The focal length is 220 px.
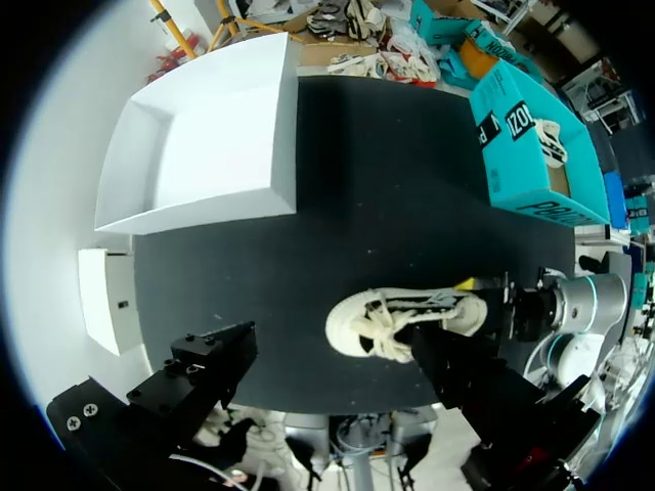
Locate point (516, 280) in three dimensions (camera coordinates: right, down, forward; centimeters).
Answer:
(38.1, 5.9, 34.0)

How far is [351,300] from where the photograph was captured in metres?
0.314

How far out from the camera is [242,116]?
0.334m

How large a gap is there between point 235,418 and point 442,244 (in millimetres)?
1680

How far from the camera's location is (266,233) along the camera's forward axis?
0.337 m

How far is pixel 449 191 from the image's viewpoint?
13.38 inches

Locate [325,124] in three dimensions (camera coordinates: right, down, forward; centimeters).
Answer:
(-2.0, -23.1, 33.8)

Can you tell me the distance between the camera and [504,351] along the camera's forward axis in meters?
0.340

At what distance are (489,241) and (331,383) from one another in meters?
0.396

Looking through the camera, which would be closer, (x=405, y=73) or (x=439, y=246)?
(x=439, y=246)

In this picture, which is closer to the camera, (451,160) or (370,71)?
(451,160)

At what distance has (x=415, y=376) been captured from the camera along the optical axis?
338 mm

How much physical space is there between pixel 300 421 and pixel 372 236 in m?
1.005

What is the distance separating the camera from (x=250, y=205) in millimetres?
252

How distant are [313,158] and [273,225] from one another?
0.431ft

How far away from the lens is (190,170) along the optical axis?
13.15 inches

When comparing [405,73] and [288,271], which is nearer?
[288,271]

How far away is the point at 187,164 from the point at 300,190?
0.839 feet

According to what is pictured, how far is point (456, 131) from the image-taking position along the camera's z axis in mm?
341

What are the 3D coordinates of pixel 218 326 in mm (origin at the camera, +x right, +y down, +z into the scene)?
(-217, 135, 337)

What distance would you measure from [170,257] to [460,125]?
64.9cm
